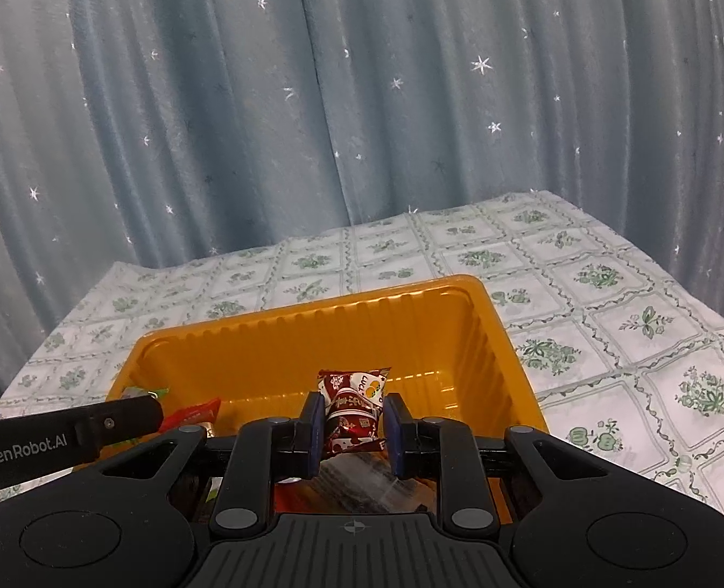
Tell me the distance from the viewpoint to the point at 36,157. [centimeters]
53.6 centimeters
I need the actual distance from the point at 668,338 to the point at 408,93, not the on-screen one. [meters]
0.516 meters
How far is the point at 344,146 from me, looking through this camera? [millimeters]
587 millimeters
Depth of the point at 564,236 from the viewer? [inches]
17.4 inches
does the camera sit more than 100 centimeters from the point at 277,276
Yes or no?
no
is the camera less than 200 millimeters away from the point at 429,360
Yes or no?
no
